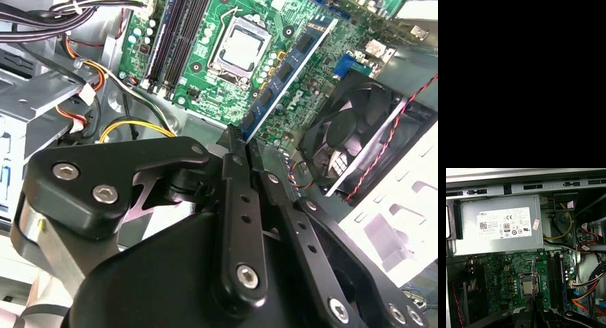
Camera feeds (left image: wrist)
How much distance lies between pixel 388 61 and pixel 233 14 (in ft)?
0.525

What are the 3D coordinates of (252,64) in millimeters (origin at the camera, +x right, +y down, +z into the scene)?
(37, -107, 296)

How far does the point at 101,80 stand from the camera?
0.946ft

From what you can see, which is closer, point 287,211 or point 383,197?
point 287,211

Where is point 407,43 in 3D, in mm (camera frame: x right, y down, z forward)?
(171, -107, 242)

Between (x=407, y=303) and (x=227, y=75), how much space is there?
0.268 metres

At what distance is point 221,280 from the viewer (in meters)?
0.060

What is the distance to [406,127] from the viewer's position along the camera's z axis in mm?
185

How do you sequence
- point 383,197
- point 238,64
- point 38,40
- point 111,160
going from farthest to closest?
point 238,64 > point 38,40 > point 383,197 > point 111,160

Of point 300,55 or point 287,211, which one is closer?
point 287,211

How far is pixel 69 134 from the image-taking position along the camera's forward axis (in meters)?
0.283

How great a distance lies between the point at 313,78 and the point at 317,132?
73mm

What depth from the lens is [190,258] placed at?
2.77 inches

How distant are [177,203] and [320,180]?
162 millimetres

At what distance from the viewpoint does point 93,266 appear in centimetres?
6.5

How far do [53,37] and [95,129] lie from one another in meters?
0.120

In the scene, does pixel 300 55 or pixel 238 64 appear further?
pixel 238 64

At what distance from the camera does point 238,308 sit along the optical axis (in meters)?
0.059

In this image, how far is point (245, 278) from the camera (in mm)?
63

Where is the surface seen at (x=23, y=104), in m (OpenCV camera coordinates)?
(-0.142, -0.043, 0.196)

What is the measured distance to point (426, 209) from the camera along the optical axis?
41.1 cm

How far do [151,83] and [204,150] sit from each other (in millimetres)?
208

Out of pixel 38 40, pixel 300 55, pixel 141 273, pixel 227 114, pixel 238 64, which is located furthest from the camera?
pixel 227 114
